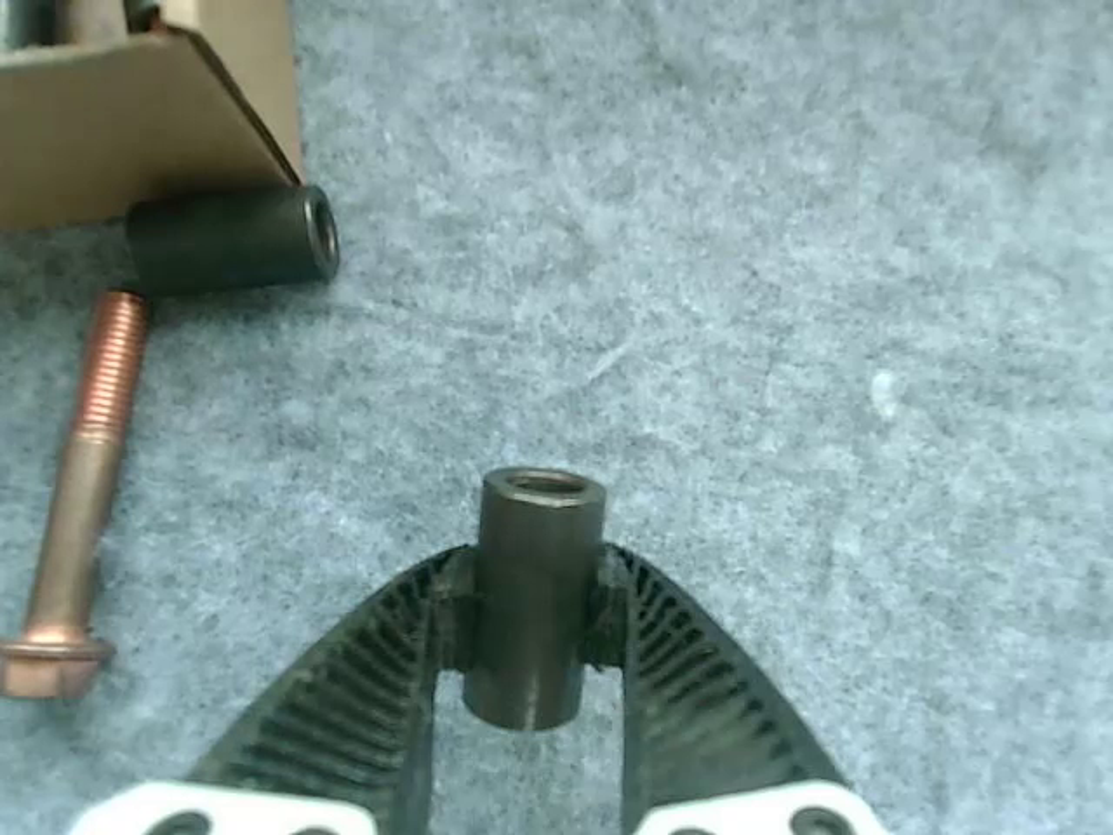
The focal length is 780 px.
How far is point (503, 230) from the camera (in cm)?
16.0
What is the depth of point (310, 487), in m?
0.151
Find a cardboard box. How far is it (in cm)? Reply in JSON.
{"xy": [183, 108], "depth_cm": 12.8}
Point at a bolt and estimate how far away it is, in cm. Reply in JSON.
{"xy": [56, 656], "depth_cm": 13.1}
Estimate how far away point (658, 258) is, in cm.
15.9
